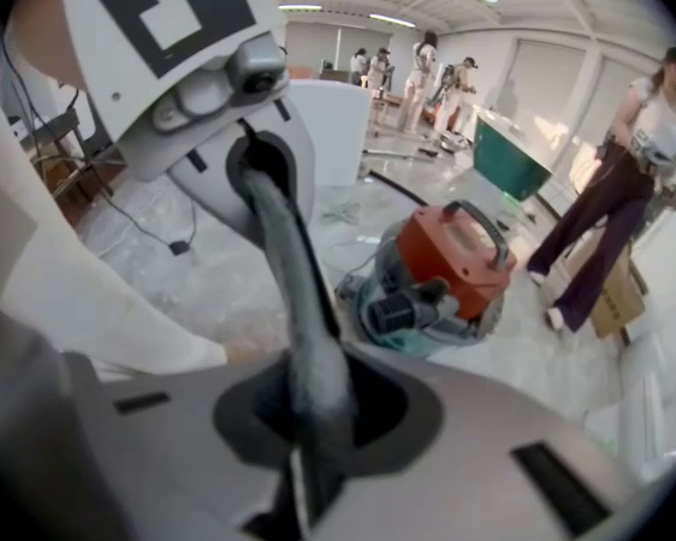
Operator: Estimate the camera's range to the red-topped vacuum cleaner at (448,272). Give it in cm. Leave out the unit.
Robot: 22.9
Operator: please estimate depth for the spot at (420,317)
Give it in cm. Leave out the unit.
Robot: 23.2
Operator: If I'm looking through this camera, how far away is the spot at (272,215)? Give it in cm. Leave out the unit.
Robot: 11.1
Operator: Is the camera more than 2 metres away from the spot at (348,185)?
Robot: No
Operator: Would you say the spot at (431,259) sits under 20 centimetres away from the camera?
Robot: No
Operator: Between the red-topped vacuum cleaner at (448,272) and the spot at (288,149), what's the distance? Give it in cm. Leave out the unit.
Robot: 23.9
